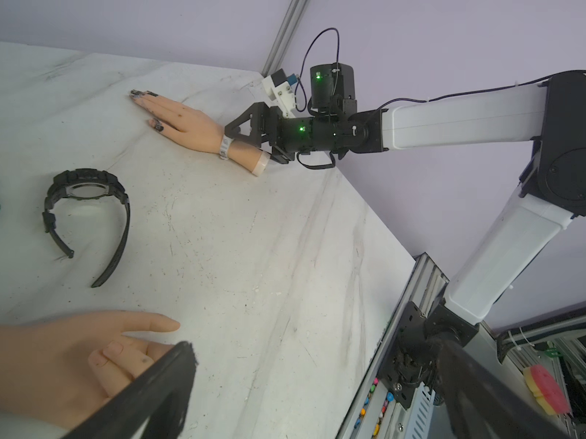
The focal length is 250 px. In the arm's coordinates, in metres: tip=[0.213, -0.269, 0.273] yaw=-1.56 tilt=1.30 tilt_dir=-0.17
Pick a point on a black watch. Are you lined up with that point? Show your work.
Black watch: pixel (83, 190)
Where the gripper would land if it went straight down: (181, 430)
Gap right in the picture ≈ -0.200 m
Gap up in the picture ≈ 0.212 m
Picture right, in the arm's axes = (cos(yaw), sin(yaw)) = (cos(-1.56), sin(-1.56)) = (0.011, -1.000)
Picture up, in the arm's axes = (-sin(yaw), cos(yaw)) = (1.000, 0.011)
Move = gap right × picture right + gap up × picture up = -0.200 × (0.011, -1.000) + 0.212 × (1.000, 0.011) = (0.210, 0.202) m
Goal = tip + move = (0.213, -0.269) + (0.210, 0.202) = (0.423, -0.067) m
Length of the move = √(0.210² + 0.202²) = 0.291 m
Lined up (within 0.02 m)? 0.291 ≥ 0.02, so no
